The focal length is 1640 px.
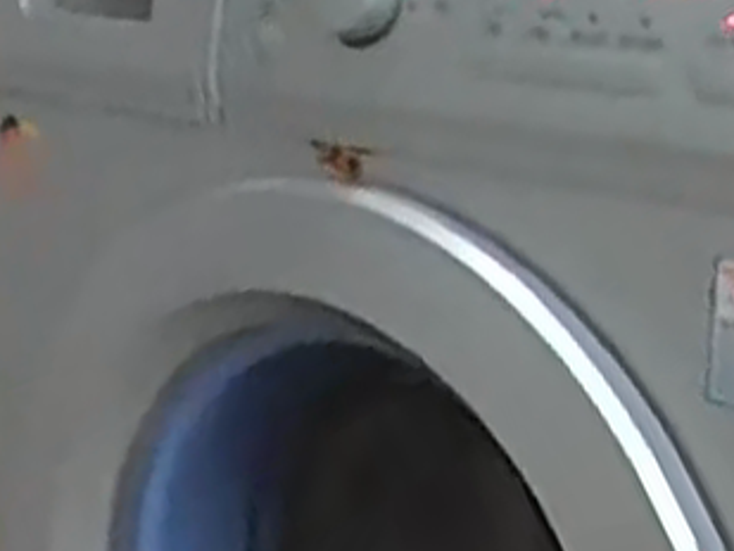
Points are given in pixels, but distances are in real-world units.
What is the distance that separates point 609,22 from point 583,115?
3.8 centimetres

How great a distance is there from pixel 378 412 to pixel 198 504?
0.106m

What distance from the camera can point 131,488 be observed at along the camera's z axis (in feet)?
2.712

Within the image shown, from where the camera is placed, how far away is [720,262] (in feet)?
1.854

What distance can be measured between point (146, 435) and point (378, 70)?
231mm

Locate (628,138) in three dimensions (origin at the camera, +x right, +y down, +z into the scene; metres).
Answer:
(0.094, -0.049, 0.585)

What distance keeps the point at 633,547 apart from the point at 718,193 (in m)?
0.126

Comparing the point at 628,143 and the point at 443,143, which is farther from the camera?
the point at 443,143

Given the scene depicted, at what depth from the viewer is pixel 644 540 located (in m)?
0.566

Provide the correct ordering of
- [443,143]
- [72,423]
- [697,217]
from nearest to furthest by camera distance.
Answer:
[697,217] → [443,143] → [72,423]

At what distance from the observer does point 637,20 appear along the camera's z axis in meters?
0.571

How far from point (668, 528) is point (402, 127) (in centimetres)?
20.0

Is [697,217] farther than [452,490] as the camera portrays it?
No

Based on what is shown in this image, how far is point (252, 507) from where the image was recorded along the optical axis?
0.894 m

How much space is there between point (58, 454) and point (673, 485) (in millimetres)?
370

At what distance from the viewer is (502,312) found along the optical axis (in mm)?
602

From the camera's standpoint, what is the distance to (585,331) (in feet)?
2.015

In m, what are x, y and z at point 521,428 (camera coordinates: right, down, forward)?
(0.056, 0.055, 0.596)

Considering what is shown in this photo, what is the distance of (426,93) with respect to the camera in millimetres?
654

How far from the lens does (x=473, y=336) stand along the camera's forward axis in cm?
61.0

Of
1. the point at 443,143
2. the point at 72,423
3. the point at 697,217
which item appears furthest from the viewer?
the point at 72,423

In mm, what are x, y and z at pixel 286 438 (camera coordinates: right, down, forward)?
(-42, 87, 892)

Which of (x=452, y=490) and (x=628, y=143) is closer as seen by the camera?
(x=628, y=143)
